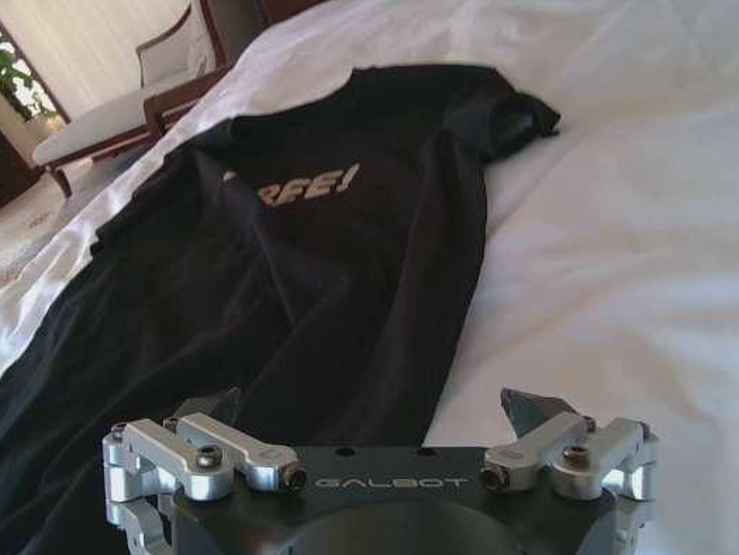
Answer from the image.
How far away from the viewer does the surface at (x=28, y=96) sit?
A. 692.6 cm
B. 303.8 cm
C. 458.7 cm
C. 458.7 cm
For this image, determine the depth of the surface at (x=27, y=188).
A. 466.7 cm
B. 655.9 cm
A. 466.7 cm
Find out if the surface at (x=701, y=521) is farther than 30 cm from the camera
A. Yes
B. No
B. No
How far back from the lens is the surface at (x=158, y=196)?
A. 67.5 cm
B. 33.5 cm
A. 67.5 cm
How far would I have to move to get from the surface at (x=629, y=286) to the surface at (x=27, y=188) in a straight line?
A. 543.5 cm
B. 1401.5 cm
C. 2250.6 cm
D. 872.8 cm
A. 543.5 cm
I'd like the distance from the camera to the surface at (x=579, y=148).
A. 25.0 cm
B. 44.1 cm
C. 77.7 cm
B. 44.1 cm
